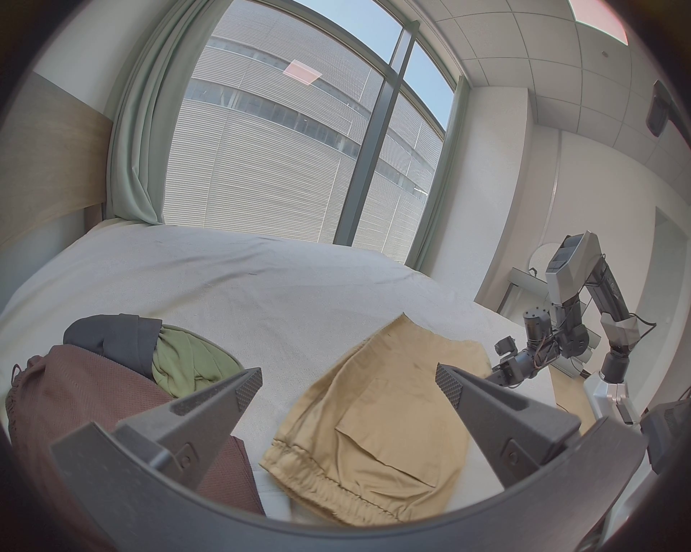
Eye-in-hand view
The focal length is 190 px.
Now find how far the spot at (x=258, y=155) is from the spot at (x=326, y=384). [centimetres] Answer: About 124.4cm
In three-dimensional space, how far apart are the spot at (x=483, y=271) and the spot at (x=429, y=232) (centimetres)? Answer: About 73.7cm
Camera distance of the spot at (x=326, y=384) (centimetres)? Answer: About 22.3cm
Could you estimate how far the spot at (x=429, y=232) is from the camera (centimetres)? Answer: About 199.7cm
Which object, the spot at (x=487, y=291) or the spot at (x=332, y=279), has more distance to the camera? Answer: The spot at (x=487, y=291)
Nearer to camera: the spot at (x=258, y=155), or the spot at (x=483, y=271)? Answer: The spot at (x=258, y=155)
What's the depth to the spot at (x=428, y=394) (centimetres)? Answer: About 25.0cm
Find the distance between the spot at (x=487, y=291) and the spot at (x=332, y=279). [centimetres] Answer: About 234.5cm
